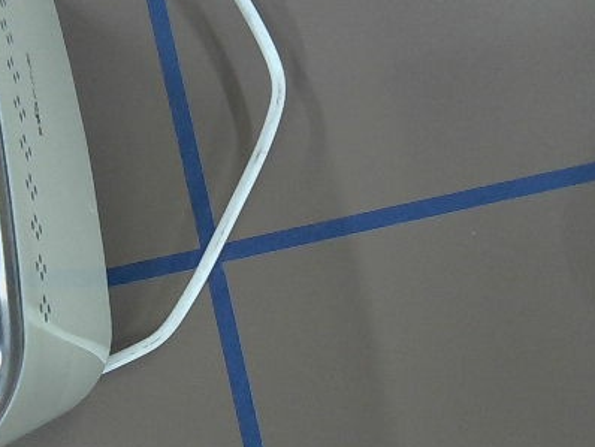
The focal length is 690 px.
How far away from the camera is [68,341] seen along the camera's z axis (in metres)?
0.250

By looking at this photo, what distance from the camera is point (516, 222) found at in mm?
391

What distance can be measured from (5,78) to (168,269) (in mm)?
173

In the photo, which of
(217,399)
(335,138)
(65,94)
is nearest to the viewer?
(65,94)

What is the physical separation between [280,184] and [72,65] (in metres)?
0.132

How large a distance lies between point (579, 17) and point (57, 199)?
30.7 cm

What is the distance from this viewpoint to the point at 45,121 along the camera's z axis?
0.265 meters

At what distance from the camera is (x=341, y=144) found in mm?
388

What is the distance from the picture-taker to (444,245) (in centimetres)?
38.5

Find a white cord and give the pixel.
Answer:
(278, 88)

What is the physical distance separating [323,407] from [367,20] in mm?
214

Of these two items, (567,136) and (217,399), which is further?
(567,136)

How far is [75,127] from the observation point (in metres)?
0.333

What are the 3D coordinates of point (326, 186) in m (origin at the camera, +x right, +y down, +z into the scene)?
(0.016, -0.020, 0.384)

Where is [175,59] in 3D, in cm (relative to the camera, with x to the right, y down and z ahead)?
(-6.8, -9.1, 38.6)

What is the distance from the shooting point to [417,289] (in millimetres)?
381

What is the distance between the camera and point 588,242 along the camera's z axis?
0.392m

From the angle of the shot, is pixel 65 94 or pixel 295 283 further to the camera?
pixel 295 283
